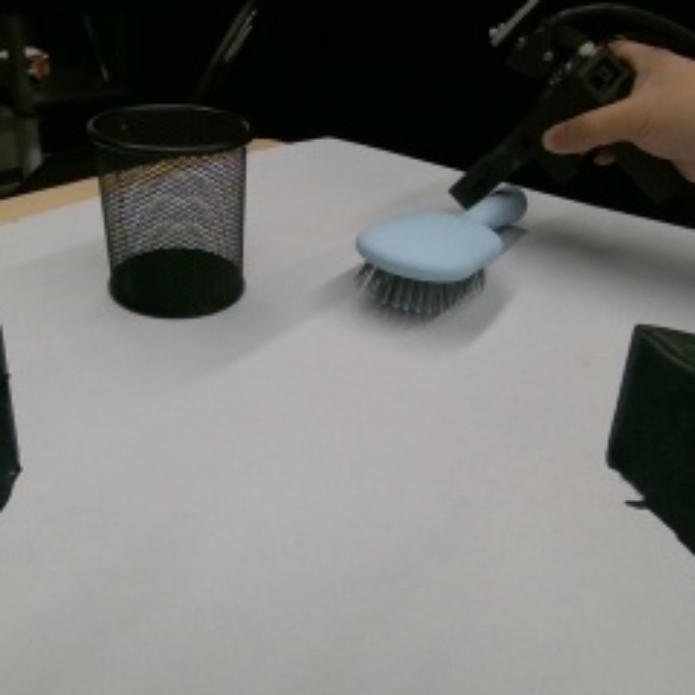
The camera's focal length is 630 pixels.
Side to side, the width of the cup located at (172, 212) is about 7.6 cm.
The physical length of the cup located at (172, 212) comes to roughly 12.7 cm.
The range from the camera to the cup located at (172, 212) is 32.4 cm.
